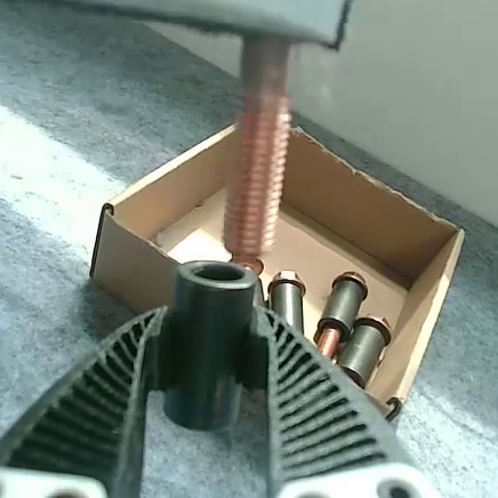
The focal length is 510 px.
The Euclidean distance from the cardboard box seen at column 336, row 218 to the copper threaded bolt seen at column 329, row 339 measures 10.8 cm.
